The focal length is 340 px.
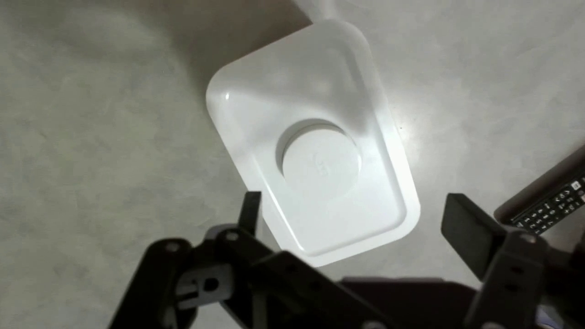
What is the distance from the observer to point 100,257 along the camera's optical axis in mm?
459

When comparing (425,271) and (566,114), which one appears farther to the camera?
(425,271)

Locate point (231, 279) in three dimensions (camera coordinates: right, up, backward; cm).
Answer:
(-2.1, -3.9, -11.4)

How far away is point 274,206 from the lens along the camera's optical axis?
9.44 inches

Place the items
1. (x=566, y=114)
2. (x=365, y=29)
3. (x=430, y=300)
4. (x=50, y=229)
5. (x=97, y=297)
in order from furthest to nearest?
(x=97, y=297)
(x=50, y=229)
(x=566, y=114)
(x=365, y=29)
(x=430, y=300)

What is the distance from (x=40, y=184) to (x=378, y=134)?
420mm

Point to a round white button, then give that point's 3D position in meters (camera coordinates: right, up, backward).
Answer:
[322, 159], at (0.019, 0.004, -0.221)

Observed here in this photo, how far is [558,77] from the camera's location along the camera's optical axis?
1.206 ft

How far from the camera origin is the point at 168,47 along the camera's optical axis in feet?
1.17

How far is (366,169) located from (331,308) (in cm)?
16.1

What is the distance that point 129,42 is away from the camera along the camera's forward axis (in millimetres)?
353

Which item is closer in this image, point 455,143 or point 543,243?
point 543,243

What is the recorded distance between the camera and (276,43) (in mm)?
202

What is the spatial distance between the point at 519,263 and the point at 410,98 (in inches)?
12.11

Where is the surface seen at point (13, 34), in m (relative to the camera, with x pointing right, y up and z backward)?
(-0.292, 0.137, -0.350)

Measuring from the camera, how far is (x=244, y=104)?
0.704ft

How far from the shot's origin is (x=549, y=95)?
375mm

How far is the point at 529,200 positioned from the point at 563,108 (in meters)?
0.11
